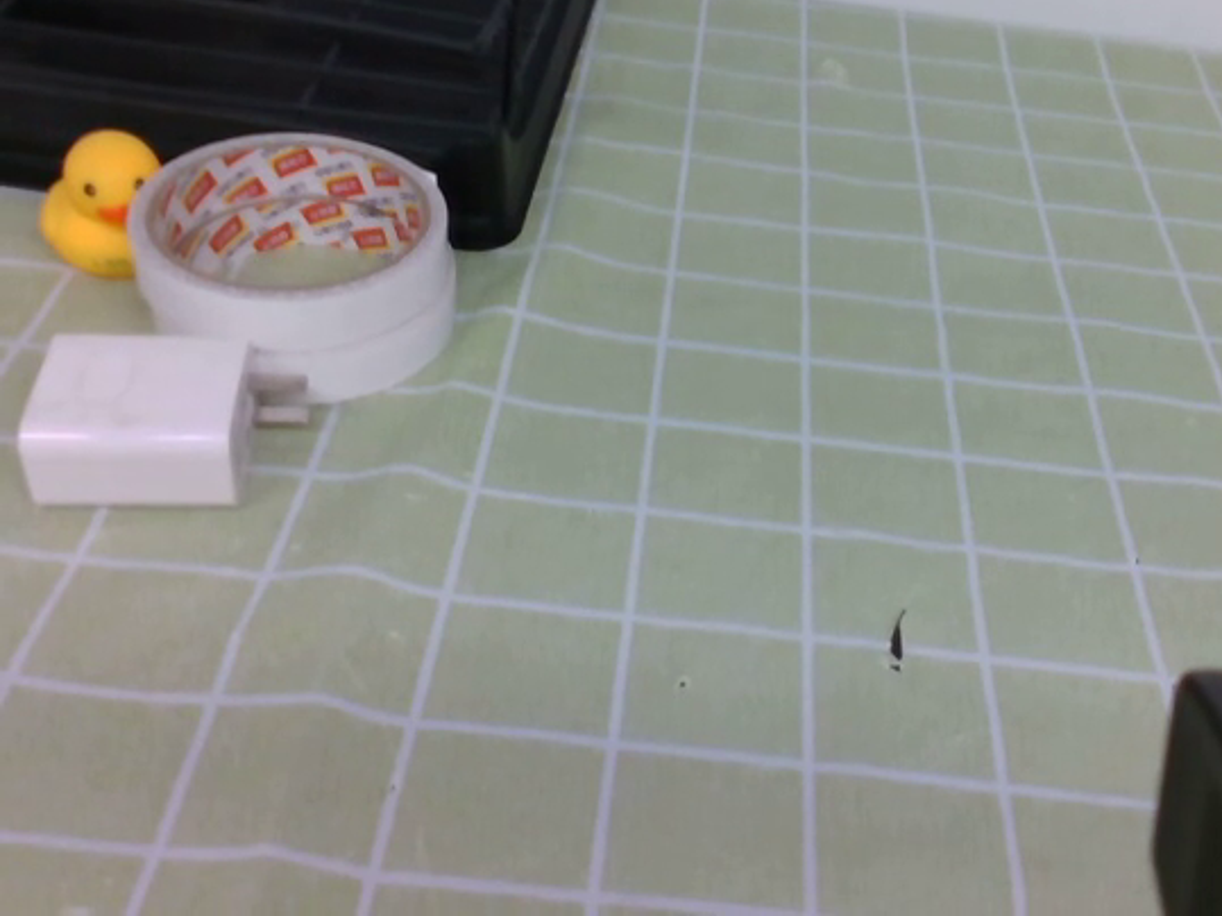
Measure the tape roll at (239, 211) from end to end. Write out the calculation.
Physical size ≈ 9.1 cm
Opposite edges: (137, 267), (454, 267)
Size in pixels = 454 - 137 = 317 px
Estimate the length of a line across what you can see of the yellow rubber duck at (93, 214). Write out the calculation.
Physical size ≈ 4.5 cm
Opposite edges: (80, 269), (115, 130)
Size in pixels = sqrt((115 - 80)^2 + (269 - 130)^2) = 143 px
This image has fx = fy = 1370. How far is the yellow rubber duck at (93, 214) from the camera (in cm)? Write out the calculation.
Distance = focal length * physical size / size in pixels = 1370 * 4.5 / 143 = 43.1 cm
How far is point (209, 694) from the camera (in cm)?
33.8
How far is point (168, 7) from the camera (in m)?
0.473
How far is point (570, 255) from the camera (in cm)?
48.6
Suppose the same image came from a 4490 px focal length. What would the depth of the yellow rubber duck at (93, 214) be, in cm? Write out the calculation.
Distance = focal length * physical size / size in pixels = 4490 * 4.5 / 143 = 141.3 cm
